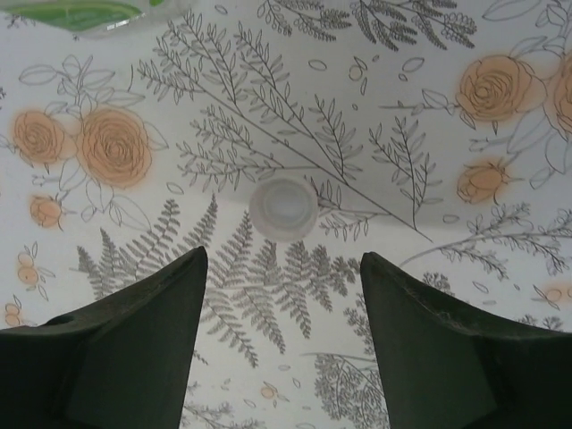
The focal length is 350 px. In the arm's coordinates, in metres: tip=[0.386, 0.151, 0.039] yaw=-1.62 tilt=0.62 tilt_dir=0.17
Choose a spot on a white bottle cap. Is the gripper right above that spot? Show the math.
White bottle cap: at (282, 207)
Spot straight below the gripper: (292, 237)
Error right in the picture ≈ -0.005 m
Error up in the picture ≈ 0.016 m
Picture right, in the arm's axes = (cos(yaw), sin(yaw)) = (cos(-1.62), sin(-1.62)) = (-0.049, -0.999)
Picture up, in the arm's axes = (-sin(yaw), cos(yaw)) = (0.999, -0.049)
Move = error right * picture right + error up * picture up = -0.005 * (-0.049, -0.999) + 0.016 * (0.999, -0.049) = (0.016, 0.004) m
New position = tip + move = (0.386, 0.151) + (0.016, 0.004) = (0.402, 0.155) m
Length of the move = sqrt(0.016^2 + 0.004^2) = 0.016 m
Lined up (within 0.02 m)? 0.016 < 0.02, so yes
